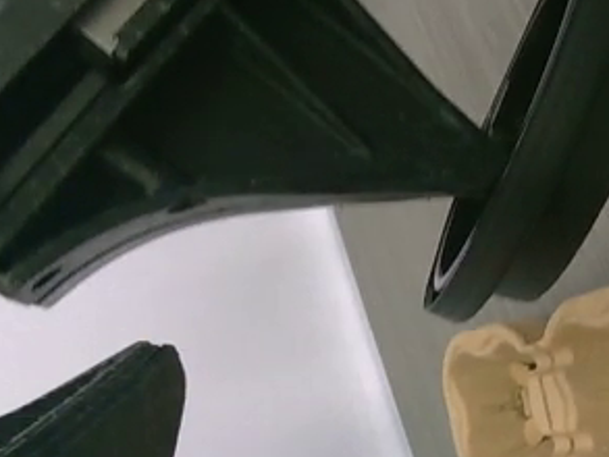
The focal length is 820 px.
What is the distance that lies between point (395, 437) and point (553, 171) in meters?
0.64

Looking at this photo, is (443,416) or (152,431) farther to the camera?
(443,416)

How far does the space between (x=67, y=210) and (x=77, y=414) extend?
0.242ft

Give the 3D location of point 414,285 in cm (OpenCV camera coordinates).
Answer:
(9.3, 4.8, 67.8)

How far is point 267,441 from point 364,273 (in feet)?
0.57

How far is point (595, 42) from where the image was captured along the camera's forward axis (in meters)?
0.13

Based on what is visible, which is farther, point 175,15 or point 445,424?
point 445,424

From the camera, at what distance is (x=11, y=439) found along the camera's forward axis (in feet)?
0.34

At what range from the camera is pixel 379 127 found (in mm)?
198

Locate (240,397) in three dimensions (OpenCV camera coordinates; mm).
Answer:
(-55, 150, 729)

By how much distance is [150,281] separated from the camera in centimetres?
75.4

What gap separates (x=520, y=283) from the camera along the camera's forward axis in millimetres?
152

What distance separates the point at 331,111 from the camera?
19.5 centimetres

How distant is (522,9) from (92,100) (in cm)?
41.2

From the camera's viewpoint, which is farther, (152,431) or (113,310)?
(113,310)

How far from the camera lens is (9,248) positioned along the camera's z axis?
0.555ft

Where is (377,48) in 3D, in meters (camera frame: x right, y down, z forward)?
(0.018, -0.043, 0.199)

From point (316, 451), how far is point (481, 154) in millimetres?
570

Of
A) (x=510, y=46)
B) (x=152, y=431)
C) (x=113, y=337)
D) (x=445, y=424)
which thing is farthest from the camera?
(x=113, y=337)

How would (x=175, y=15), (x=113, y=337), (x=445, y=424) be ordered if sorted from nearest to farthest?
(x=175, y=15) → (x=445, y=424) → (x=113, y=337)

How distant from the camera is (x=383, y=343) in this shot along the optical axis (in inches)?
29.04

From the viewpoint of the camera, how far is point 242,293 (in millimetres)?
777
